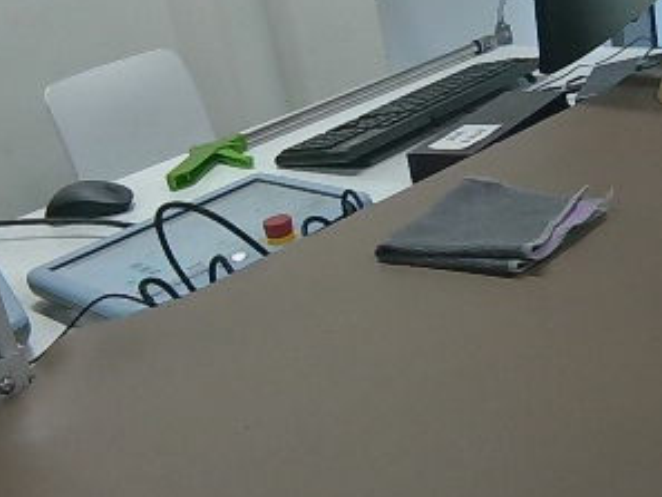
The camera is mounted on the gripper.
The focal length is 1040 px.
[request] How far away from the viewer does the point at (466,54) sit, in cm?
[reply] 178.5 centimeters
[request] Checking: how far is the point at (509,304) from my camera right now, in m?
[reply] 0.611 meters
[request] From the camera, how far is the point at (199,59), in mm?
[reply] 2966 millimeters
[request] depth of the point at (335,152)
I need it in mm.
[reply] 1290 millimeters
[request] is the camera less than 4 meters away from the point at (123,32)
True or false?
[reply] True
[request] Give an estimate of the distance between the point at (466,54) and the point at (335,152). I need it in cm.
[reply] 58.8 centimeters
